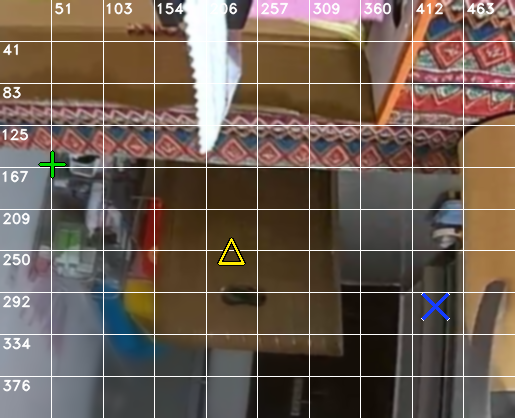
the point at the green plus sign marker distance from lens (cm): 210.3
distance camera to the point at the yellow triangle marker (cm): 114.1
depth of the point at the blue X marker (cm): 373.6
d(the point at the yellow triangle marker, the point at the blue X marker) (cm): 293.7
